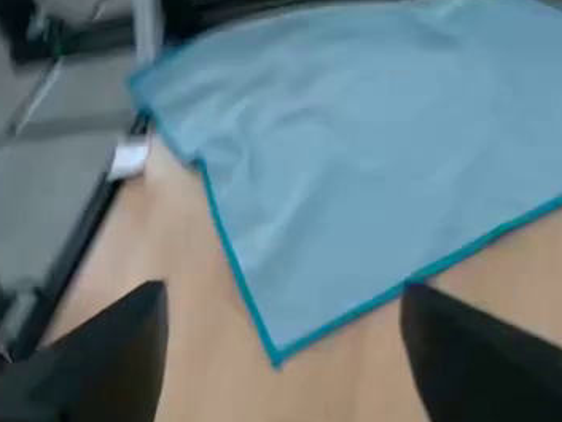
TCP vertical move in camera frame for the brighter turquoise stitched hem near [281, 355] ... down
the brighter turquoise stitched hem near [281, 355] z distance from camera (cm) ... 30
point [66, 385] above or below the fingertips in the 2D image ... below
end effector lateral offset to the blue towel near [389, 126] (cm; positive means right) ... 11
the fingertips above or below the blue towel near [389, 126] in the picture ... below
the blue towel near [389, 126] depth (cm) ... 40
